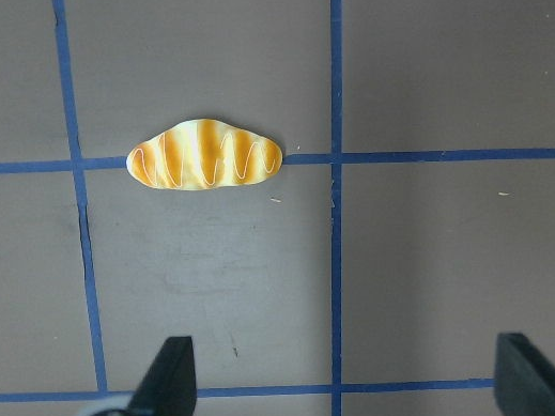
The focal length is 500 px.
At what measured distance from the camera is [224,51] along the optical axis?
0.45 m

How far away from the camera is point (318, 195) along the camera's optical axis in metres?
0.48

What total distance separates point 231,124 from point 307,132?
7.0cm

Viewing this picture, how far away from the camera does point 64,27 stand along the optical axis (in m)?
0.45

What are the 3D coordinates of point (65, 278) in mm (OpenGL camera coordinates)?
(-207, -69, -501)

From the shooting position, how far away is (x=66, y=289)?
503mm

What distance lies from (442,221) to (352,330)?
0.14 metres

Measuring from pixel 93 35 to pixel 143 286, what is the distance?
0.769 feet

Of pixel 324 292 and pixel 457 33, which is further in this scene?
pixel 324 292

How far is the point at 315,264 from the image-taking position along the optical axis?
1.606ft

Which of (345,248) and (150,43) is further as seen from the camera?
(345,248)

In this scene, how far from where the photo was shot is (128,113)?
467 millimetres

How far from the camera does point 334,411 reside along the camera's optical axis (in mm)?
520

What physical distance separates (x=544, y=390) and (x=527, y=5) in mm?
424

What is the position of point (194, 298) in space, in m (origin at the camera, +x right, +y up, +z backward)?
(-0.083, -0.091, -0.501)

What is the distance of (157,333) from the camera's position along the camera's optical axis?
0.51 m

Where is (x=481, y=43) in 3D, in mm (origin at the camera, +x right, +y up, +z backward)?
(183, 148, -442)

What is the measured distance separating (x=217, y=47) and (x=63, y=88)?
143mm

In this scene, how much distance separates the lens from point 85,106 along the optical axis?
467 mm

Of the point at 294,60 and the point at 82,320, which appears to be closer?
the point at 294,60

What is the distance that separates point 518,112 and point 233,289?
0.32 metres
